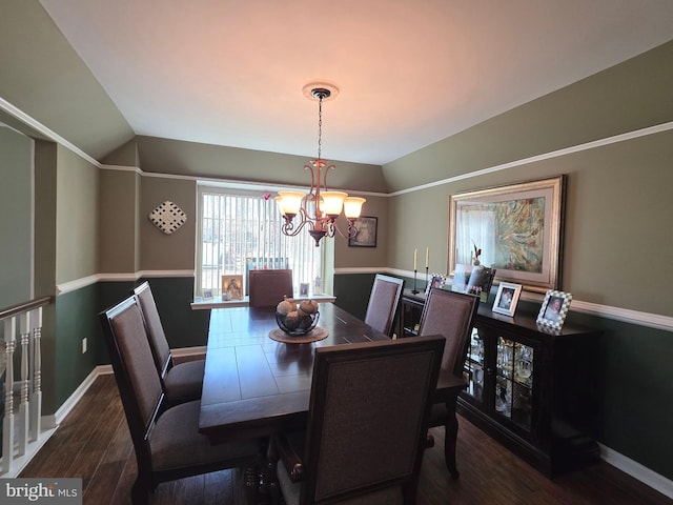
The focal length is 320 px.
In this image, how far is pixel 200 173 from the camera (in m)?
3.76

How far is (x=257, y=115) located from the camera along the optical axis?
271 cm

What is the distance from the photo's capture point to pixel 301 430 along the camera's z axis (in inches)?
55.9

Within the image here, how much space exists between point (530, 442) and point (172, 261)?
3672mm

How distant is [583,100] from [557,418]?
6.57 feet

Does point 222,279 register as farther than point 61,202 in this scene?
Yes

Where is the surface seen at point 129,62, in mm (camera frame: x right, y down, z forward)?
(-1232, -1132, 1932)

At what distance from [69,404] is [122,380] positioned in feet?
6.36

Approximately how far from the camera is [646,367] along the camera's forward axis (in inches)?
76.0

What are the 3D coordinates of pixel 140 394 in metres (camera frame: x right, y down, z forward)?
(-0.85, 0.62, 1.41)

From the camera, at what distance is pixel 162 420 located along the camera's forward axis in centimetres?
162

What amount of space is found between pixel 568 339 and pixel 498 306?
23.8 inches

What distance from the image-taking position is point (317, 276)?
4.63 meters

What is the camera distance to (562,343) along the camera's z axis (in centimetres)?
201

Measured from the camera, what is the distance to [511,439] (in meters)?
2.21

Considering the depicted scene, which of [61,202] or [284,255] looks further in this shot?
[284,255]

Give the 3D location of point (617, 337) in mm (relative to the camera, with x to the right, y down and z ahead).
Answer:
(1788, 538, 2059)

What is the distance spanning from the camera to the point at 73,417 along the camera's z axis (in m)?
2.50

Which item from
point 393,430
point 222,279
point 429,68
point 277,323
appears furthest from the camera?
point 222,279

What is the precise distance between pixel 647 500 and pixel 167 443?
2563 mm

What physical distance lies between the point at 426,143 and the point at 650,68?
5.94ft

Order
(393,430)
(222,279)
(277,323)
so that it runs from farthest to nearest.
(222,279) > (277,323) > (393,430)

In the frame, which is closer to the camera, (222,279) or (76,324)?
(76,324)
